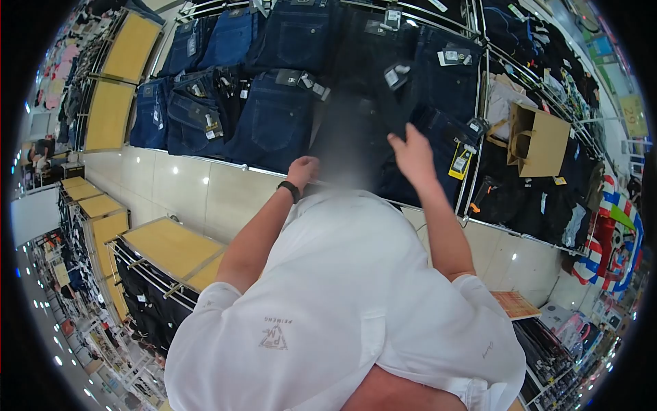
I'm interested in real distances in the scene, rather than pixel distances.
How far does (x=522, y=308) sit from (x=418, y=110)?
184.9 cm

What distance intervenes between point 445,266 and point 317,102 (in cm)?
65.2

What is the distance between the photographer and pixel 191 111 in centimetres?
58.2

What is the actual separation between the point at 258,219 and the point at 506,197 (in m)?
0.886

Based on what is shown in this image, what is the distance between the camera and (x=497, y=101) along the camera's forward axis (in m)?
0.552

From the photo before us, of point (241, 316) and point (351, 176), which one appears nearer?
point (241, 316)

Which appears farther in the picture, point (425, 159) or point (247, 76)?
point (247, 76)

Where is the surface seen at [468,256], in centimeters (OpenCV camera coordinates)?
(27.4, 11.7, 36.4)

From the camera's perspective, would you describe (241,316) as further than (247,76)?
No

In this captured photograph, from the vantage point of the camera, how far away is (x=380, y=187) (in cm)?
80.2

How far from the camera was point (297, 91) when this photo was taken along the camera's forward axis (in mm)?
607

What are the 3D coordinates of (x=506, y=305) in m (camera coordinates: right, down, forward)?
(1.400, 0.866, 1.138)

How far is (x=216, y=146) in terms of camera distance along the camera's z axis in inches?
26.48

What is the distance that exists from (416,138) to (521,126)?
60.0cm

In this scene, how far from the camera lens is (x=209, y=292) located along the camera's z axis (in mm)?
247

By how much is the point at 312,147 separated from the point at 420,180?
0.489 metres

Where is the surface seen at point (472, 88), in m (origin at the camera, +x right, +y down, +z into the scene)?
(0.496, -0.404, 0.569)

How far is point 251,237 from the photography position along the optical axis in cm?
40.7

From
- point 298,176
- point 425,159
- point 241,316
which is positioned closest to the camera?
point 241,316

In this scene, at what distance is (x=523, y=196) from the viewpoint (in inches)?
25.54

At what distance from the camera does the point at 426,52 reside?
1.721ft

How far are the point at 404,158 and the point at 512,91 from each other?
67.6 cm

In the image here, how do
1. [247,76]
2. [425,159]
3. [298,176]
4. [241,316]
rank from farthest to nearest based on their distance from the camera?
[247,76]
[298,176]
[425,159]
[241,316]
